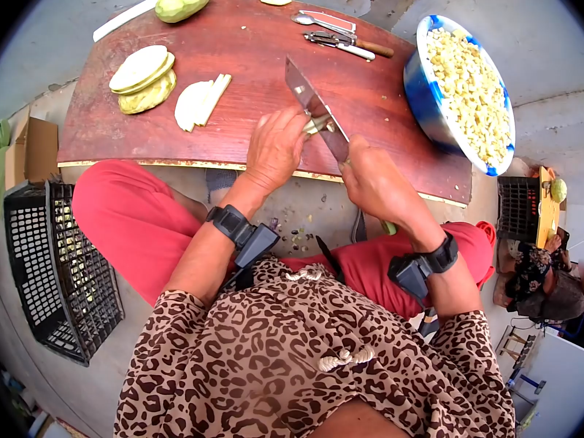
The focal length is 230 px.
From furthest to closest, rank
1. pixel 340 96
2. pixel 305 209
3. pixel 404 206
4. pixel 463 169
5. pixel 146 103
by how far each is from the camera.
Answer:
pixel 305 209, pixel 463 169, pixel 340 96, pixel 146 103, pixel 404 206

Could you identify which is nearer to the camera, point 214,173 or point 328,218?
point 214,173

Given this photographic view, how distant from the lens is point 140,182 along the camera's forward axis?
25.3 centimetres

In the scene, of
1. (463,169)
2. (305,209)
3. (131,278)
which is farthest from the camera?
(305,209)

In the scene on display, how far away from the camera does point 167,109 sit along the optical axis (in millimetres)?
304

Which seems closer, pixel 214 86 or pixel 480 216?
pixel 214 86

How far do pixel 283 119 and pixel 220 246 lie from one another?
0.195m

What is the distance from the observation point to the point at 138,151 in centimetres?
30.4

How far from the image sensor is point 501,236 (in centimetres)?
86.3

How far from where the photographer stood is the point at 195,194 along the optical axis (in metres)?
0.603

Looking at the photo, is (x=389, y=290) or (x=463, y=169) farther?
(x=463, y=169)

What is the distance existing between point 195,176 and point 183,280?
41.7 centimetres

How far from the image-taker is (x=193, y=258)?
10.57 inches

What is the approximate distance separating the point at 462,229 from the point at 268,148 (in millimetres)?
328

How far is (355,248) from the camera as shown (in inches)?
16.47

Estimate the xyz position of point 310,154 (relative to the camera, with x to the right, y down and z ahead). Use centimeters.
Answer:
(3.7, -12.8, 43.3)

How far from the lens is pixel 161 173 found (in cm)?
56.4

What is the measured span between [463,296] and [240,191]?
341mm

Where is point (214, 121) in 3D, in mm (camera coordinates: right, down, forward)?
(-126, -158, 326)

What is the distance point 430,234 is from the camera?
21.8cm

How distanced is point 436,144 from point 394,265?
343mm

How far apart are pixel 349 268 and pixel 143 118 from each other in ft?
1.515

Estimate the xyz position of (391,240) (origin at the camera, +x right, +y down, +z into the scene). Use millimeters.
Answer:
(183, 39, 384)
